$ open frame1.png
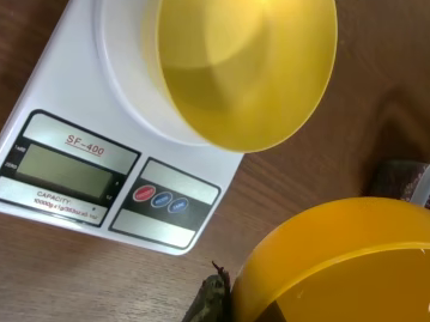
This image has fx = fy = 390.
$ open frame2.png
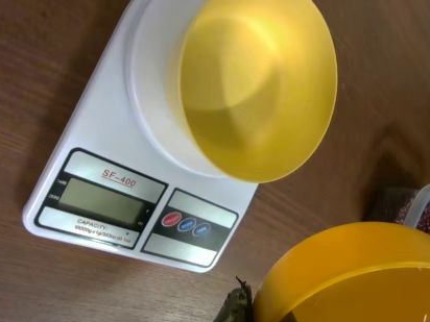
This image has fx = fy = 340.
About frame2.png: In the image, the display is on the left.
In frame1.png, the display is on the left.
